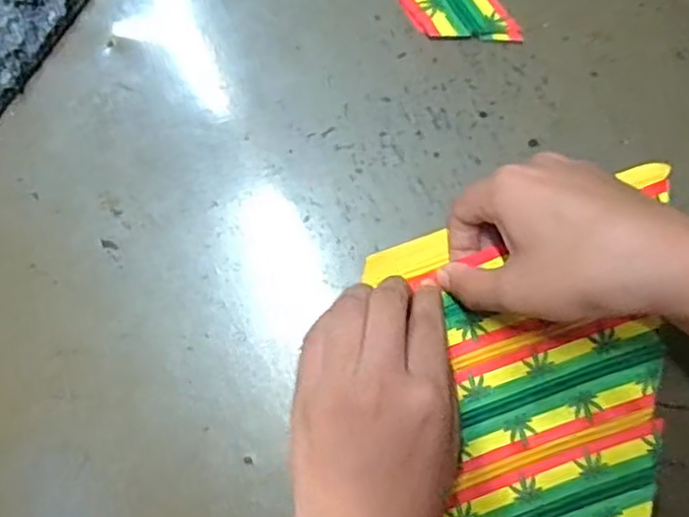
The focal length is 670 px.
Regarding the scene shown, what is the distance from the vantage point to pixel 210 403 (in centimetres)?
33.4

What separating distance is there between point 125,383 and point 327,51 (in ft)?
0.672

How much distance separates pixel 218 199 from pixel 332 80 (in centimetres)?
9.0

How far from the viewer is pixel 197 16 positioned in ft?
1.213

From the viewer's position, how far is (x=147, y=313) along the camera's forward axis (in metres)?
0.343

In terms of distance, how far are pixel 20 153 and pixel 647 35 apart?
347 millimetres

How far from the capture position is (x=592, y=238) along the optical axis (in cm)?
25.5

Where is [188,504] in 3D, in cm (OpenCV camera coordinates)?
(-7.5, 11.9, 32.7)

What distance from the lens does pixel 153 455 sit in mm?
330

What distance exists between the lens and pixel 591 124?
35.8 centimetres

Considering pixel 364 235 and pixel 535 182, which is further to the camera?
pixel 364 235

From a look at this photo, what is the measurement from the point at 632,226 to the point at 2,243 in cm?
30.3

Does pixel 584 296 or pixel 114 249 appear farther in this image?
pixel 114 249

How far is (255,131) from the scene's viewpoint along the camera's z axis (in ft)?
1.172

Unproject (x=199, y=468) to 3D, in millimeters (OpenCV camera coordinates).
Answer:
(-71, 102, 329)

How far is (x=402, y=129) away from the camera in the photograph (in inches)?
14.04

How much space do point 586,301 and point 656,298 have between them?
0.99 inches

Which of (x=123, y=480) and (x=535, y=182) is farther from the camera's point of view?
(x=123, y=480)

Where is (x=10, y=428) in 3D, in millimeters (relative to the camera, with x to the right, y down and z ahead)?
(-164, 83, 332)

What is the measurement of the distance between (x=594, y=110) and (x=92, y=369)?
297mm

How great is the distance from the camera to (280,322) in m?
0.339

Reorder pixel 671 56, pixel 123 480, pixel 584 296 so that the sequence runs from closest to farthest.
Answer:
pixel 584 296 → pixel 123 480 → pixel 671 56

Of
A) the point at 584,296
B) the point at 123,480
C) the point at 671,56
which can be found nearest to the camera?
the point at 584,296
